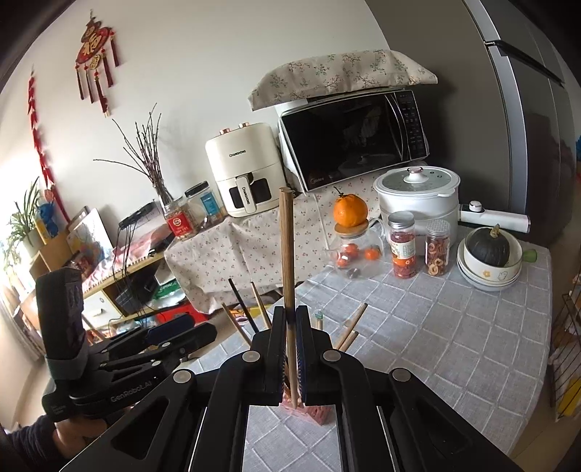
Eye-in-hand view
In this photo, of point (231, 132) and the chopstick at (287, 254), the one closer to the camera is the chopstick at (287, 254).
Point (413, 253) sits 432mm from the camera.
From the viewpoint of this photo, point (285, 227) is 98mm away.
The scene depth at point (345, 263) is 574mm.
